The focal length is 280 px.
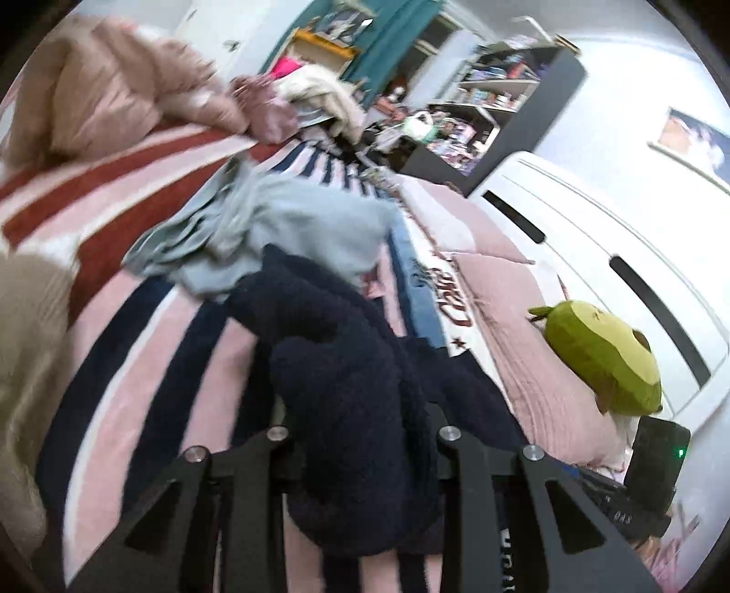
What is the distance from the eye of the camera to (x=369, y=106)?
7.513 ft

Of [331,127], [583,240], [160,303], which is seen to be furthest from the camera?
[331,127]

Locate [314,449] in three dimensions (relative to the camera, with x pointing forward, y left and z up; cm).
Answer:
(7.5, 1.5, -4.2)

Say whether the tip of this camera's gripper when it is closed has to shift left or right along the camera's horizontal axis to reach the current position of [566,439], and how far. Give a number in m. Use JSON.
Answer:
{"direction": "right", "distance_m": 0.327}

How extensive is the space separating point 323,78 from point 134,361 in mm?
1793

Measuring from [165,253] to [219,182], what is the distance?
114 mm

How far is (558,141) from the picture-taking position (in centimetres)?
108.7

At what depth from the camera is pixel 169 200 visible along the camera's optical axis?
328 mm

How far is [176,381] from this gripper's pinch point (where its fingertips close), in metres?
0.158

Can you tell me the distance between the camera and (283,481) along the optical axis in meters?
0.069

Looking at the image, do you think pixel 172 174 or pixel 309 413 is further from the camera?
pixel 172 174

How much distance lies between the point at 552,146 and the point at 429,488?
1791 millimetres

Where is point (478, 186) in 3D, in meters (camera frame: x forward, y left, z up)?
(1.394, -0.654, 0.698)

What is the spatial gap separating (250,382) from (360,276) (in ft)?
0.611

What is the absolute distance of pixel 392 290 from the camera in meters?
0.505

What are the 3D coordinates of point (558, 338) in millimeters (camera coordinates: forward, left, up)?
(512, -435, -66)

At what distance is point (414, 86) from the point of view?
7.279 ft

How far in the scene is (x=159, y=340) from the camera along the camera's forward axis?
19.4cm

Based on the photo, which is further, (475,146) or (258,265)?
(475,146)

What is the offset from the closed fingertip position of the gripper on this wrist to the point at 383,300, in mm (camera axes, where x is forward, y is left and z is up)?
(331, -33, 47)

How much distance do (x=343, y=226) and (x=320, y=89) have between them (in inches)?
59.35

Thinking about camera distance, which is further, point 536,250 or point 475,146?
point 475,146

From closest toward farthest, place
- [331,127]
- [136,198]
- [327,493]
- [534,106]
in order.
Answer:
[327,493] → [136,198] → [534,106] → [331,127]

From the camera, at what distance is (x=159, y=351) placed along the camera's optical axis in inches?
7.35

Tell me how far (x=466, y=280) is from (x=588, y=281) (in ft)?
1.569

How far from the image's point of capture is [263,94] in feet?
2.072

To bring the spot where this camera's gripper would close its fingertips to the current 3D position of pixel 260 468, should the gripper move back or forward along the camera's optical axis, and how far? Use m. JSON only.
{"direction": "back", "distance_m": 0.066}
